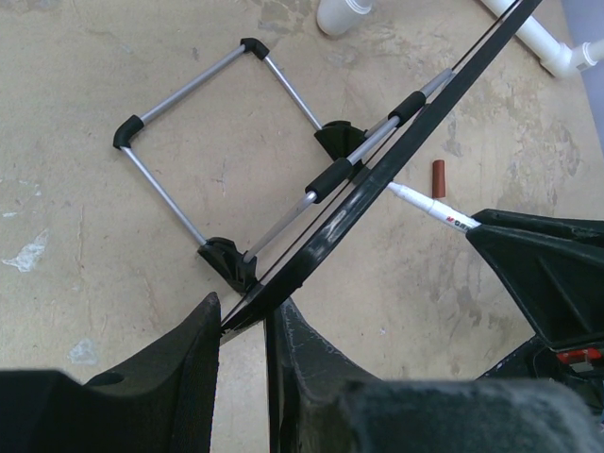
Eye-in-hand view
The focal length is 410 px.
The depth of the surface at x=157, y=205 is 28.2 cm.
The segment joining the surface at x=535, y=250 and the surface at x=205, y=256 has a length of 20.6 cm.
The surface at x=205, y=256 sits 29.0 cm from the camera.
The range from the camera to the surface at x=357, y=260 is 37.5 cm.
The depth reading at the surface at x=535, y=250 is 22.8 cm.
